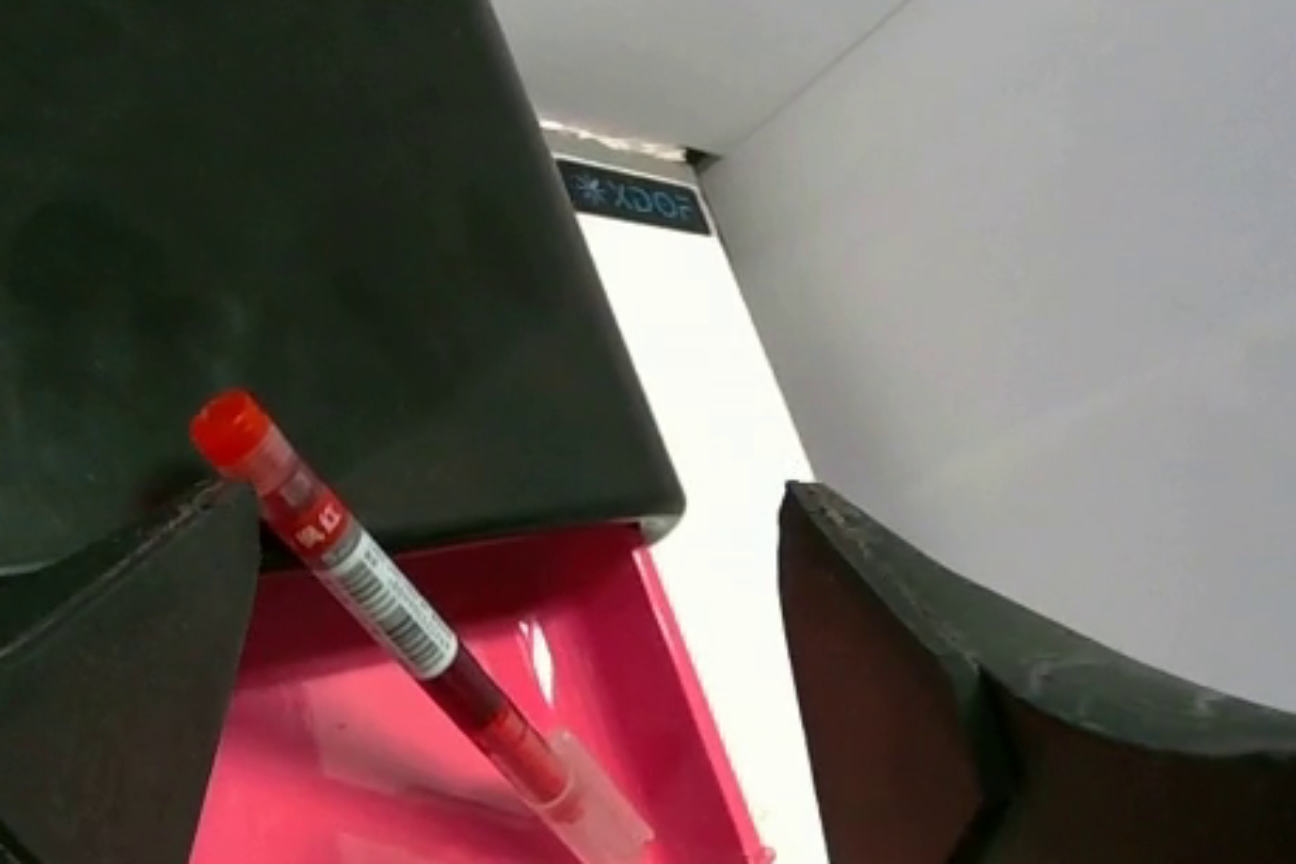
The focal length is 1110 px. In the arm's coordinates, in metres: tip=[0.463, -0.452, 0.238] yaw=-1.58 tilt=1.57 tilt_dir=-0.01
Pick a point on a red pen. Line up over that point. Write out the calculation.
Red pen: at (552, 772)
Where the gripper would land: (413, 575)
Gap right in the image: about 0.044 m
Gap up in the image: about -0.013 m
Image right, in the arm's axes = (cos(yaw), sin(yaw)) = (cos(-1.58), sin(-1.58)) = (-0.009, -1.000)
Image up, in the arm's axes = (-sin(yaw), cos(yaw)) = (1.000, -0.009)
Move = gap right * image right + gap up * image up = 0.044 * (-0.009, -1.000) + (-0.013) * (1.000, -0.009) = (-0.013, -0.044) m
Goal = tip + move = (0.463, -0.452) + (-0.013, -0.044) = (0.450, -0.496) m
Length of the move = sqrt((-0.013)^2 + (-0.044)^2) = 0.046 m
Lined up already (within 0.02 m)? 0.046 >= 0.02, so no
